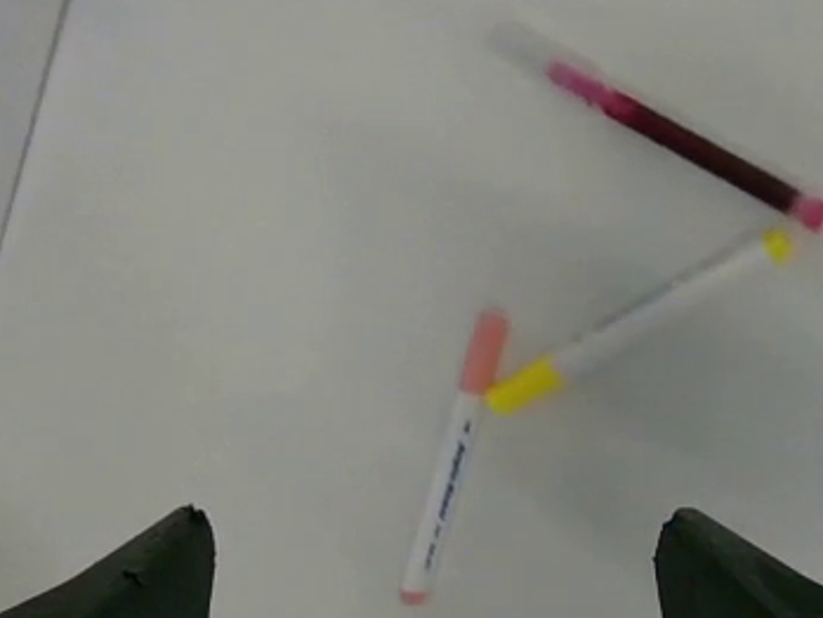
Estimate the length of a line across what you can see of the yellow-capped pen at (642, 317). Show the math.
Real size: about 12.3 cm
Opposite edges: (488, 405), (788, 235)
Size in pixels = sqrt((788 - 488)^2 + (405 - 235)^2) = 345 px
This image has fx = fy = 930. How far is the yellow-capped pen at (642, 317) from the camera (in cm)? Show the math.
Depth = focal length * real size / size in pixels = 930 * 12.3 / 345 = 33.2 cm
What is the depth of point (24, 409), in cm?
49.3
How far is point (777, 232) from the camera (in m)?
0.307
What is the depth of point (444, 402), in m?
0.373
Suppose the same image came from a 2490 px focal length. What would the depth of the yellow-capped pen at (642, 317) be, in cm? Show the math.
Depth = focal length * real size / size in pixels = 2490 * 12.3 / 345 = 88.8 cm
